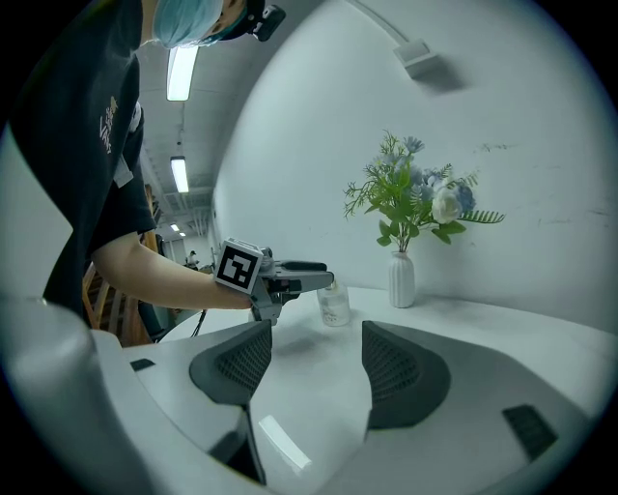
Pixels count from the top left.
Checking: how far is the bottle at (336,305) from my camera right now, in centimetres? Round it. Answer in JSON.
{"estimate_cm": 30}

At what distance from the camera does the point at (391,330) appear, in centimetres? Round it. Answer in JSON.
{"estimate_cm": 8}

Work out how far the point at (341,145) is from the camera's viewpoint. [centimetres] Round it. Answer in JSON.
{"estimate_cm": 40}

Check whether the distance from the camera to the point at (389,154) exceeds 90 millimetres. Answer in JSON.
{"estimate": true}

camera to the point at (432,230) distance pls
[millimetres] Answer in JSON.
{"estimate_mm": 194}

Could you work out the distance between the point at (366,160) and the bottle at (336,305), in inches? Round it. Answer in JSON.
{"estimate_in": 15}

